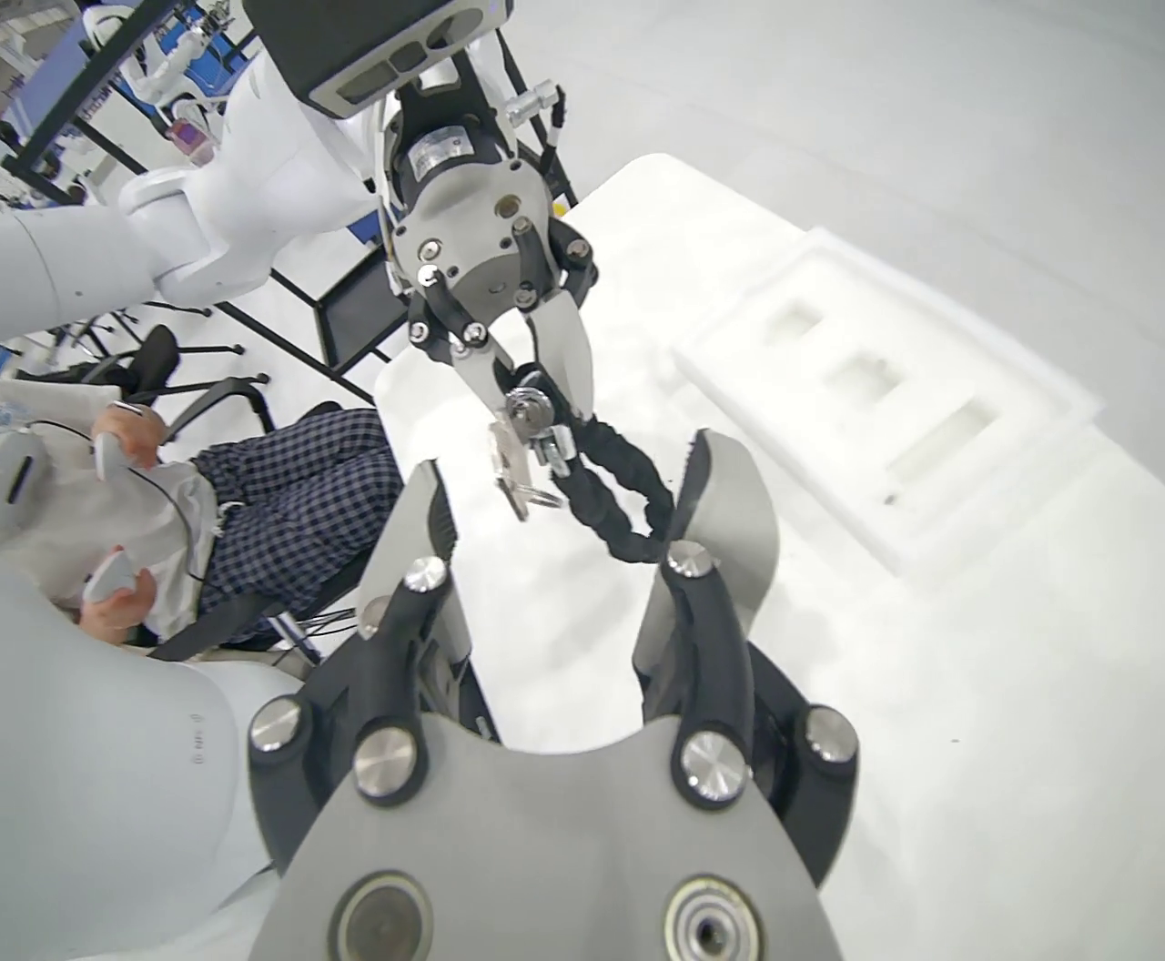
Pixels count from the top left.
the white foam tray at pixel 904,409 width (real): 8.4 inches
the white foam tray at pixel 904,409 estimated length: 11.8 inches
